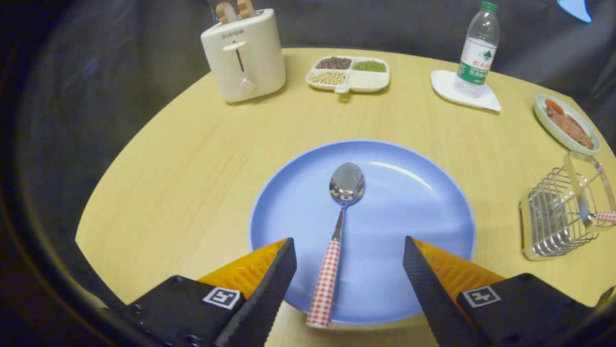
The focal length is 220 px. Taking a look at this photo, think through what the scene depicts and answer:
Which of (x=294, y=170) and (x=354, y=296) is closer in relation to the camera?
(x=354, y=296)

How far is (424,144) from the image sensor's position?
0.912 feet

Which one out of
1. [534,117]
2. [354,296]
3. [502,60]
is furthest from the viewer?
[502,60]

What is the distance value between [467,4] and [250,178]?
671 millimetres

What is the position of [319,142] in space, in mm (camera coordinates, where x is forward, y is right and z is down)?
(309, 15, -49)

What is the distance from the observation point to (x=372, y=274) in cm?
17.8

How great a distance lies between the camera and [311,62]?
48.3cm

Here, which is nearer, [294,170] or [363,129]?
[294,170]

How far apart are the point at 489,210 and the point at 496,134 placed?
17.0cm

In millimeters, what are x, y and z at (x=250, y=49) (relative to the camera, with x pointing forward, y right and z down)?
(314, -108, -230)

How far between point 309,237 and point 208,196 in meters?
0.15

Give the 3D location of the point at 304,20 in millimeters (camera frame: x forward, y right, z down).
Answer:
(525, -41, -517)

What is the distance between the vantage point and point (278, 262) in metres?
0.12

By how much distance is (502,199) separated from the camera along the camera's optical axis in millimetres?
200

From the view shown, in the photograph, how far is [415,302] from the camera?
0.15 metres

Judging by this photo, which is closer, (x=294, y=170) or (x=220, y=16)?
(x=294, y=170)

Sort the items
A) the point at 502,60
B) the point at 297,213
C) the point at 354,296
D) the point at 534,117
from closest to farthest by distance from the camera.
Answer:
the point at 354,296 < the point at 297,213 < the point at 534,117 < the point at 502,60

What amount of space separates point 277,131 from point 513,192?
35.8cm

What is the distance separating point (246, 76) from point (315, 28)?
37.0 centimetres

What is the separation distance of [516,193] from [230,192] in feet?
1.23

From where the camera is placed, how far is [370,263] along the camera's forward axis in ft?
0.61

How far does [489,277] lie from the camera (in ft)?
0.23

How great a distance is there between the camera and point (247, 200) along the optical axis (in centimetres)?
26.6
